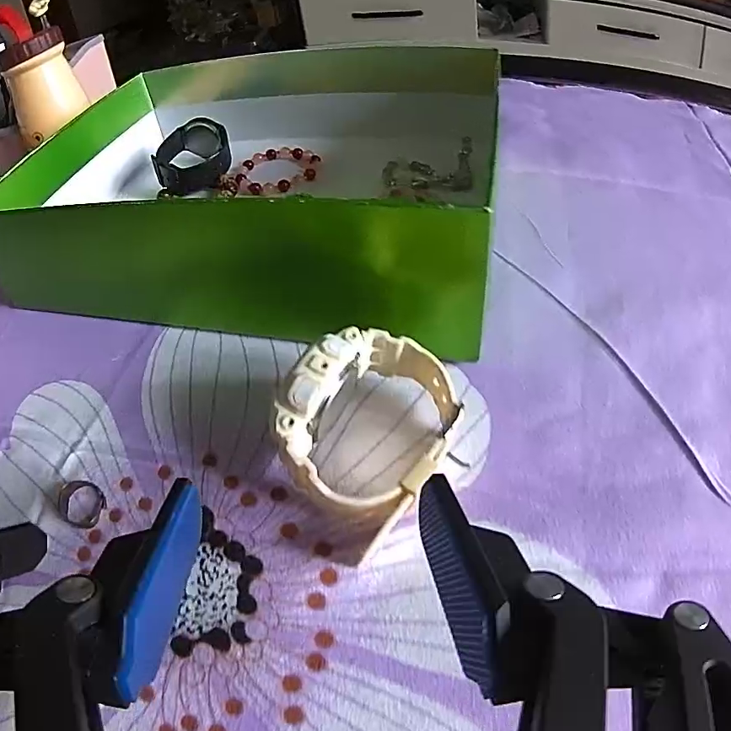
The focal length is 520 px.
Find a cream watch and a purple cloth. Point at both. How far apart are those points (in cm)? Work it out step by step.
Cream watch: pixel (346, 354), depth ~ 16.9 cm
Purple cloth: pixel (706, 407), depth ~ 16.7 cm
Gap in the image plane ~ 15.2 cm
Depth gap = 16.9 - 16.7 = 0.2 cm
Total distance = sqrt(gap in the image plane**2 + depth gap**2) = sqrt(15.2**2 + 0.2**2) = 15.2 cm
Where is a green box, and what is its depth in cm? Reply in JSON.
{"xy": [294, 266], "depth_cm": 19.3}
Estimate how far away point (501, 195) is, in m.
0.285
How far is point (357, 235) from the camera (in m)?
0.173
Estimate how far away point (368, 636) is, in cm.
14.1
